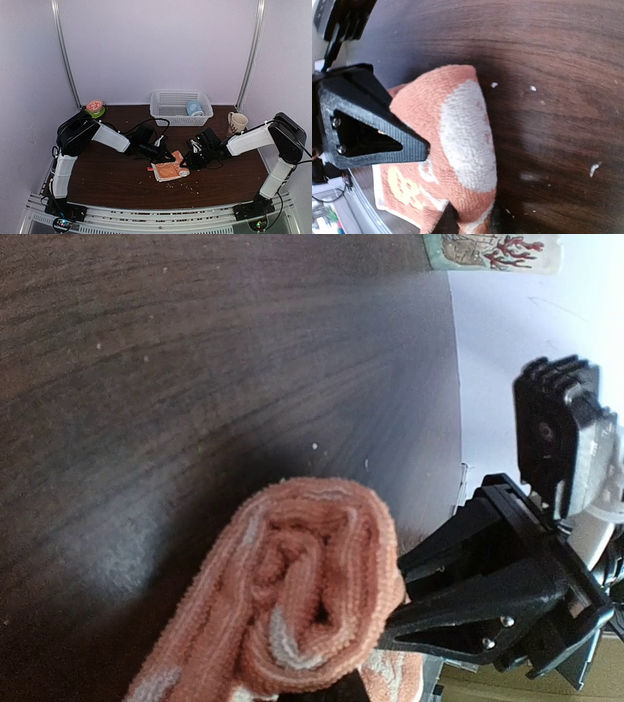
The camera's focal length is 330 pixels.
Looking at this photo, what's the depth of the roll at [312, 585]? I need it in inches. No need to be exact. Digits only.
3

Looking at this photo, what's the depth of the point at [576, 342]? I need it in inches. No need to be exact. Digits only.
15

Looking at this photo, what's the depth of the point at [365, 583]? I need it in inches. No need to be exact. Digits only.
3

Looking at this photo, what's the depth of the point at [313, 446]? I need it in inches. No need to be exact. Digits only.
5

Looking at this photo, what's the depth of the point at [285, 329]? I need it in inches. No need to be exact. Digits only.
4

Looking at this photo, what's the depth of the point at [481, 293]? I need it in inches. No need to be exact. Digits only.
17

So how far away from us is the point at [260, 301] in this picture? I need it in inches. No need to be exact. Digits only.
3

The point at [291, 273] — depth? I need it in inches. No need to be exact. Digits only.
4

